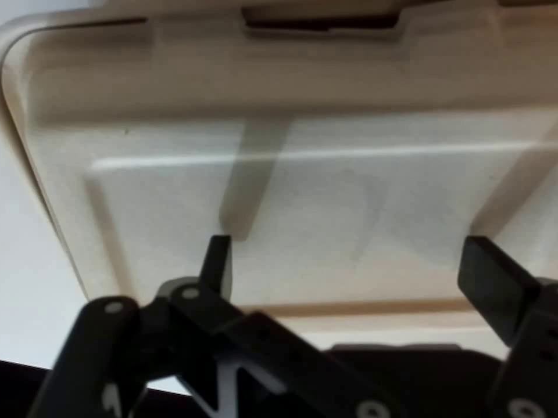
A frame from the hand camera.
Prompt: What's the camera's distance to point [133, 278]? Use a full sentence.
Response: The camera sees point [133, 278] at a depth of 17.8 cm.

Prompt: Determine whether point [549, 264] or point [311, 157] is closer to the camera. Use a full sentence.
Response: Checking point [549, 264] against point [311, 157], the one with less depth is point [311, 157].

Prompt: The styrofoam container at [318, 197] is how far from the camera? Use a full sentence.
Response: The estimated depth of the styrofoam container at [318, 197] from the camera is 15.1 cm.

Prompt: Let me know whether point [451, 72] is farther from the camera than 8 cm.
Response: yes

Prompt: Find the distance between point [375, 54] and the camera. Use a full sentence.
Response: The camera is separated from point [375, 54] by 14.1 cm.

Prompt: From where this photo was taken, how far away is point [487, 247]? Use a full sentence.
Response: Measured from the camera, point [487, 247] is 14.9 cm away.

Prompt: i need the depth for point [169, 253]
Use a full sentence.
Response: The image puts point [169, 253] at a depth of 16.9 cm.

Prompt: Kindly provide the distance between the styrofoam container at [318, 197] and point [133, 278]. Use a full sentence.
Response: The vector from the styrofoam container at [318, 197] to point [133, 278] has a length of 8.7 cm.

